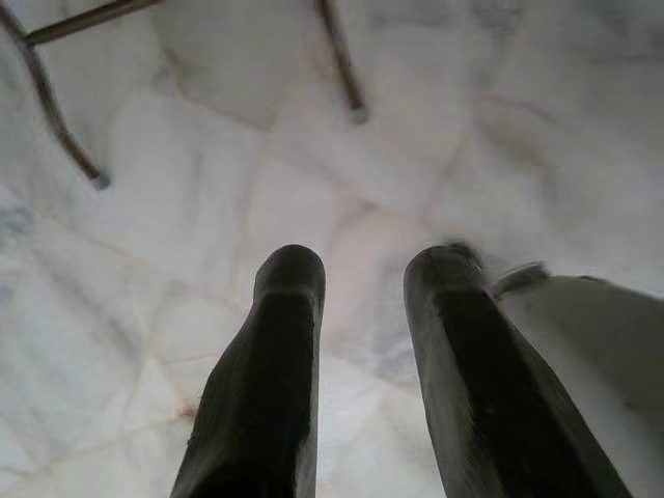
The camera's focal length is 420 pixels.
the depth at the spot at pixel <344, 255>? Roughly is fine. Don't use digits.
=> Twenty-four inches
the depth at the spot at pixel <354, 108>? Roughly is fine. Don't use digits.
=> Twenty-two inches
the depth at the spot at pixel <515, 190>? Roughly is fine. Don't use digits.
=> Twenty-two inches
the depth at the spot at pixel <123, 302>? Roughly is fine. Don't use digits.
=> Twenty-eight inches
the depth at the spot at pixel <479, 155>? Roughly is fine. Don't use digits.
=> Twenty-two inches
